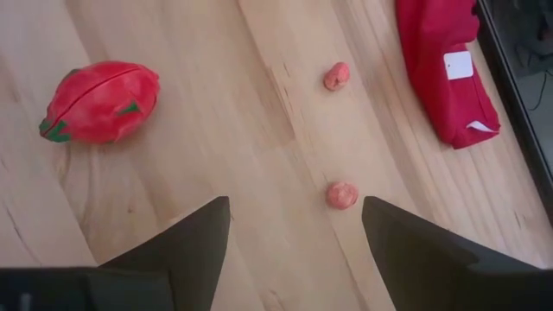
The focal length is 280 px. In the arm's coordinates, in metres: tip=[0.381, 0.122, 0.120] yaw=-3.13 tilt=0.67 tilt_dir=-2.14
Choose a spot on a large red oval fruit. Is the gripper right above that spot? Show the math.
Large red oval fruit: pixel (102, 104)
Going straight down, the gripper lands at: (222, 207)
Gap right in the picture ≈ -0.085 m
Gap up in the picture ≈ 0.059 m
Picture right, in the arm's axes = (cos(yaw), sin(yaw)) = (cos(-3.13), sin(-3.13)) = (-1.000, -0.012)
Picture up, in the arm's axes = (-sin(yaw), cos(yaw)) = (0.012, -1.000)
Move = gap right × picture right + gap up × picture up = -0.085 × (-1.000, -0.012) + 0.059 × (0.012, -1.000) = (0.086, -0.058) m
New position = tip + move = (0.381, 0.122) + (0.086, -0.058) = (0.467, 0.064) m
Length of the move = √(0.086² + (-0.058)²) = 0.104 m
Lined up (within 0.02 m)? 0.104 ≥ 0.02, so no
